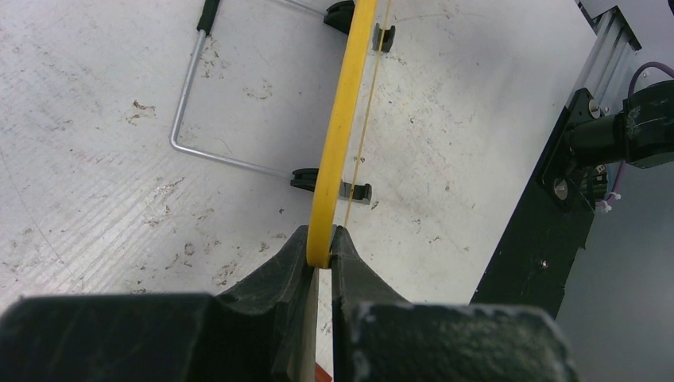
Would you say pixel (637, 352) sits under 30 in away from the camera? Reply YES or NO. YES
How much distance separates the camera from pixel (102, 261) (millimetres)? 227
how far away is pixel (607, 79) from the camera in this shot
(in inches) 21.7
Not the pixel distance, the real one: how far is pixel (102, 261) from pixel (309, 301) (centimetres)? 19.2
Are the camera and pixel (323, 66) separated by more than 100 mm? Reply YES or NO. YES
